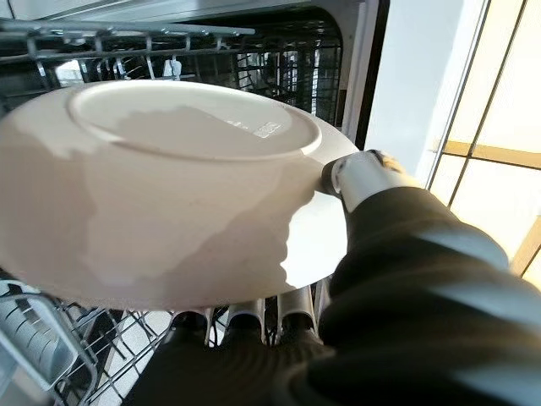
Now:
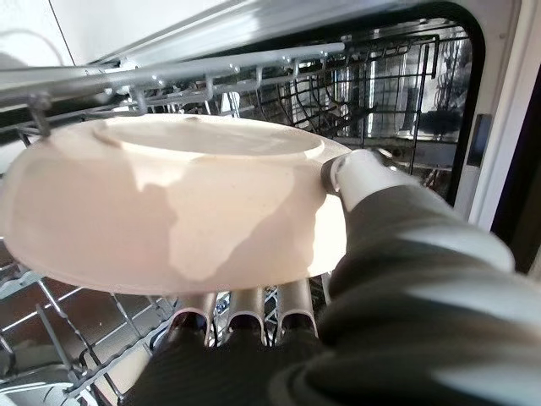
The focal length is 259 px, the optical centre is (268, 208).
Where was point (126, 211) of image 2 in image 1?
[93, 99]
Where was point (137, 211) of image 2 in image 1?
[100, 100]
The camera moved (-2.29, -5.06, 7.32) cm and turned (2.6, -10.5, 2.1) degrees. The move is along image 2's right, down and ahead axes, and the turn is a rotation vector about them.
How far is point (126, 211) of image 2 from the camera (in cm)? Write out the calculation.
In image 1: (93, 99)
Lens distortion: small
With the camera's turn undone = (93, 99) rotated by (-2.6, 10.5, -2.1) degrees = (154, 127)
Shift in y = 127 - 211 = -84 px
Pixels from centre = 127 - 208 = -81 px
Depth = (focal length * move down - pixels from centre * move ahead) / shift = (259 * (-5.06) - (-81) * 7.32) / (-84) = (-1310.54 - (-592.92)) / (-84) = -717.62 / (-84) = 8.5 cm
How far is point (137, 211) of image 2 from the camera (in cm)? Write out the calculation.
In image 1: (100, 100)
Lens distortion: small
With the camera's turn undone = (100, 100) rotated by (-2.6, 10.5, -2.1) degrees = (160, 127)
Shift in y = 127 - 211 = -84 px
Pixels from centre = 127 - 208 = -81 px
Depth = (focal length * move down - pixels from centre * move ahead) / shift = (259 * (-5.06) - (-81) * 7.32) / (-84) = (-1310.54 - (-592.92)) / (-84) = -717.62 / (-84) = 8.5 cm
